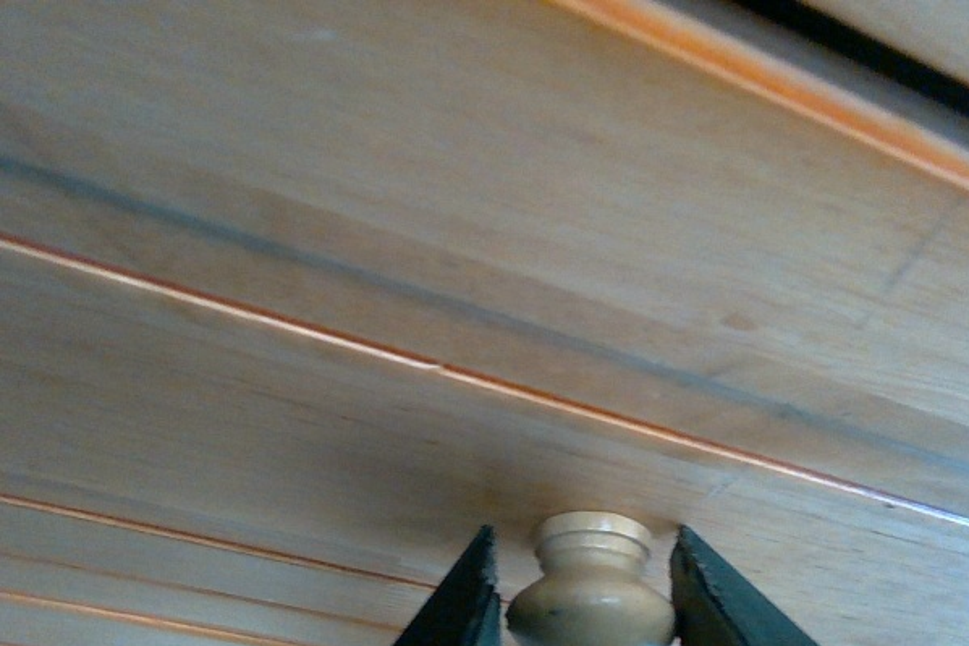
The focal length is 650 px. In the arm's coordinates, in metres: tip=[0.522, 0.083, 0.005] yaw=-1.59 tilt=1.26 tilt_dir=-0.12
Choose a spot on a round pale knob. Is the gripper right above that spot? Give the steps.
Round pale knob: at (594, 612)
Where the gripper would land: (569, 541)
Offset right in the image ≈ -0.001 m
Offset up in the image ≈ -0.015 m
Image right, in the arm's axes = (cos(yaw), sin(yaw)) = (cos(-1.59), sin(-1.59)) = (-0.019, -1.000)
Image up, in the arm's axes = (-sin(yaw), cos(yaw)) = (1.000, -0.019)
Move = offset right × image right + offset up × image up = -0.001 × (-0.019, -1.000) + (-0.015) × (1.000, -0.019) = (-0.015, 0.001) m
New position = tip + move = (0.522, 0.083) + (-0.015, 0.001) = (0.507, 0.084) m
Distance to move = √((-0.015)² + 0.001²) = 0.015 m
Lined up (within 0.02 m)? 0.015 < 0.02, so yes
